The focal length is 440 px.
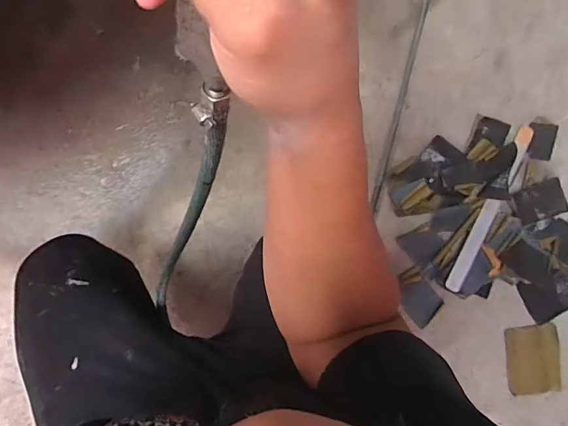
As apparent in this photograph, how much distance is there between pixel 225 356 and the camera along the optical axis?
0.51 m

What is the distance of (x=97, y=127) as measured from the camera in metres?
0.83

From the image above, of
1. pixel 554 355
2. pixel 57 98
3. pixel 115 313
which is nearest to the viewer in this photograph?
pixel 115 313

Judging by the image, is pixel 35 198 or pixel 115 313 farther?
pixel 35 198

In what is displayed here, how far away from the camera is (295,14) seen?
0.463 ft

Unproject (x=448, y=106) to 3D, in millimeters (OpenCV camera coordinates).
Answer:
(334, -217, 891)

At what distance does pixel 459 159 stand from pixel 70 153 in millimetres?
743

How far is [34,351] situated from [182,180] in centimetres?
38.3

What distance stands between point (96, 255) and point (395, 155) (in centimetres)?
58.4

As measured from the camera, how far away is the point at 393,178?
2.837ft

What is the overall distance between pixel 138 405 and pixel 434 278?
0.59 metres

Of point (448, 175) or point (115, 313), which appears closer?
point (115, 313)

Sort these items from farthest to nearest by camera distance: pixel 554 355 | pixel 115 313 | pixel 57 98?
1. pixel 554 355
2. pixel 57 98
3. pixel 115 313

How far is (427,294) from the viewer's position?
0.87m

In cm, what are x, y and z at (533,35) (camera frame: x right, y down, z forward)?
(52.0, -37.0, 90.7)

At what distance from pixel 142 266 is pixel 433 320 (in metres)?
0.58

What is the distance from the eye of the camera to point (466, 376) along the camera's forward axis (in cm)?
90.2

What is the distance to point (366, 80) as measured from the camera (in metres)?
0.89

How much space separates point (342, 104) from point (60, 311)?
524 millimetres

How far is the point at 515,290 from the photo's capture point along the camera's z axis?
891 millimetres

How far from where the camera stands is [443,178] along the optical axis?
86.4 centimetres

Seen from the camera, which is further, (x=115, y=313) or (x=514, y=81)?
(x=514, y=81)

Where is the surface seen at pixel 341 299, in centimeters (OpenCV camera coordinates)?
(3.7, 5.6, 28.6)
